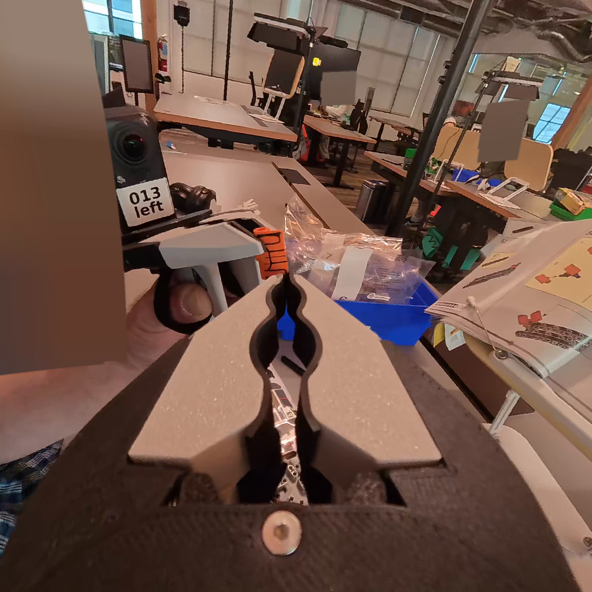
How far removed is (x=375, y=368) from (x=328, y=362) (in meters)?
0.012

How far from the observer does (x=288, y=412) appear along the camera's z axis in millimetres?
453

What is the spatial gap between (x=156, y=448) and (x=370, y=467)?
0.042 m

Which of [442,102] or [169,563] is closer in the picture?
[169,563]

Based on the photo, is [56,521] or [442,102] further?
[442,102]

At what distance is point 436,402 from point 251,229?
0.399 feet

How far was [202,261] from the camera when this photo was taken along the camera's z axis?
6.51 inches

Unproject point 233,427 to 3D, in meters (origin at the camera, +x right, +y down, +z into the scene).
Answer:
(-0.013, 0.028, 0.068)

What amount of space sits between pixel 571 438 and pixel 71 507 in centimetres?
39.8

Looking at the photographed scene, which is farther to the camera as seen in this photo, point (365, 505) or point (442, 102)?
point (442, 102)

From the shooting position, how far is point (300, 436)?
77 millimetres

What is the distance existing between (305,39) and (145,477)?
7.176 ft

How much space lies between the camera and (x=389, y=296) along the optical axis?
1.784 ft

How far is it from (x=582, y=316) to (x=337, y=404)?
367mm

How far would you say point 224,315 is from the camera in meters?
0.103

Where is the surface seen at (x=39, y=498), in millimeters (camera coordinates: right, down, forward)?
(-45, 35, 54)

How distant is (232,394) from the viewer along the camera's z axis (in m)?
0.075

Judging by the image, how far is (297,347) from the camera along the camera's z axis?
0.111 meters

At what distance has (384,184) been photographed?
356.2cm

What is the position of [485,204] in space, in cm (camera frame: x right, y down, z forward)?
(108.3, -51.9, 193.5)

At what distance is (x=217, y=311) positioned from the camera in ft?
0.626
